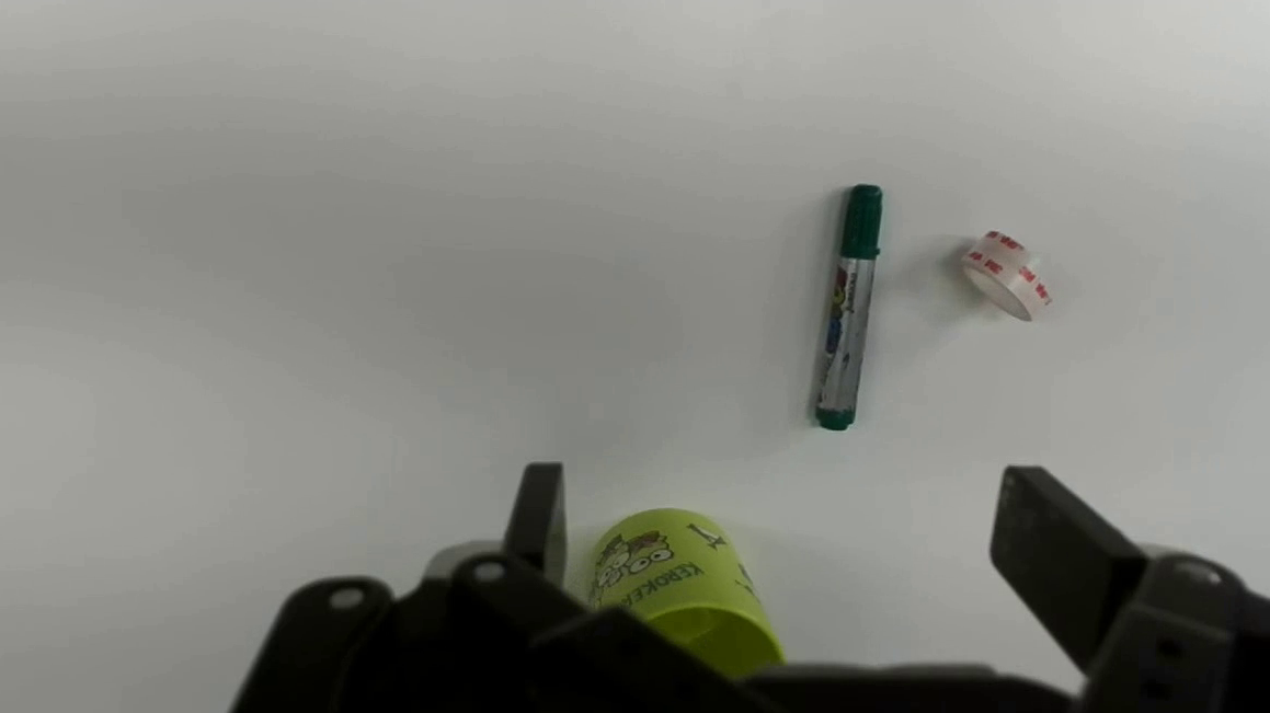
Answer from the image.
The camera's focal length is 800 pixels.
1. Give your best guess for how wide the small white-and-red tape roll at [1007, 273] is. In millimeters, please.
I'd estimate 43 millimeters.
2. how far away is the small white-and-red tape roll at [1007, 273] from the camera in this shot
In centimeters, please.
The camera is 36.3 centimeters from the small white-and-red tape roll at [1007, 273].
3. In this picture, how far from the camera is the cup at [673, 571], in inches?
14.2 inches or so.
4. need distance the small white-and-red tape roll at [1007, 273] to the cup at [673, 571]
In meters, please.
Best guess: 0.202 meters.
